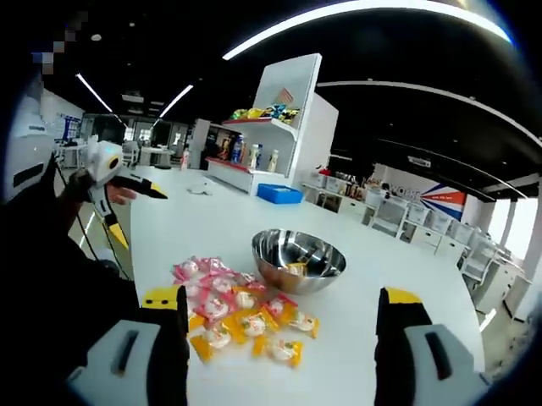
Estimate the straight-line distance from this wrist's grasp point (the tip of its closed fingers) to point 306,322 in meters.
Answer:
0.184

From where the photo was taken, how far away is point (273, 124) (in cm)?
113.6

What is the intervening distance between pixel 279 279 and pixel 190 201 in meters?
0.635

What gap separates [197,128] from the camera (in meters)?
6.755

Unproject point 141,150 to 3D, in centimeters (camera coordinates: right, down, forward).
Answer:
(-472.4, -183.4, 455.7)

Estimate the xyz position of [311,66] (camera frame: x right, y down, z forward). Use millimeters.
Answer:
(275, -1173, 1173)

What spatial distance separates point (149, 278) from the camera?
0.251m

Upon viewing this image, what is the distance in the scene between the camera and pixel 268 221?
2.468ft

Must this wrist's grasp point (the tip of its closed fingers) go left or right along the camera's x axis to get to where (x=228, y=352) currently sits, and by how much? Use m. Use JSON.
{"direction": "left", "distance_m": 0.081}

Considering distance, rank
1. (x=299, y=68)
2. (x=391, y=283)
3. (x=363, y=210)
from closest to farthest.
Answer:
(x=391, y=283) < (x=299, y=68) < (x=363, y=210)

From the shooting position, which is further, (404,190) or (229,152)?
(404,190)

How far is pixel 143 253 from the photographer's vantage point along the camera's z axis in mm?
311

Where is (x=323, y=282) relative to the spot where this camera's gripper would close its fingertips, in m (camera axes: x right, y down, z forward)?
(0.064, 0.076, 0.144)

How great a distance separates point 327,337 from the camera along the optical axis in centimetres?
23.0

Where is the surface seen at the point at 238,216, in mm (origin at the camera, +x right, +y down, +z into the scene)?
(-169, 52, 731)

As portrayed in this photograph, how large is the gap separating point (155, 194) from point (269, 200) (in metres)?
0.825

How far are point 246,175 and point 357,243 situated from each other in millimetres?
808

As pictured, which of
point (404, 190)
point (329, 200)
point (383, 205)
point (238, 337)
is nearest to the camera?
point (238, 337)

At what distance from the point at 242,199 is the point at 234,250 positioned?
58.6 cm

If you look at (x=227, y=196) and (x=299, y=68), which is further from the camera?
(x=299, y=68)

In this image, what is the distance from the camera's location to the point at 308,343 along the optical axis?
0.215 m

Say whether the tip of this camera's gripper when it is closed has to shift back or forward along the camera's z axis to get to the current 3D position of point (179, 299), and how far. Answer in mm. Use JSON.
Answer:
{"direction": "back", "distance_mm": 53}

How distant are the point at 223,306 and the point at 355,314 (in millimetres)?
259

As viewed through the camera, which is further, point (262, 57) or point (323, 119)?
point (323, 119)

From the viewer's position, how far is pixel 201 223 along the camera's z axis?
22.19 inches

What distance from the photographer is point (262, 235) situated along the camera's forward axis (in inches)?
15.55

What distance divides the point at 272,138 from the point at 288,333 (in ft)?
4.577
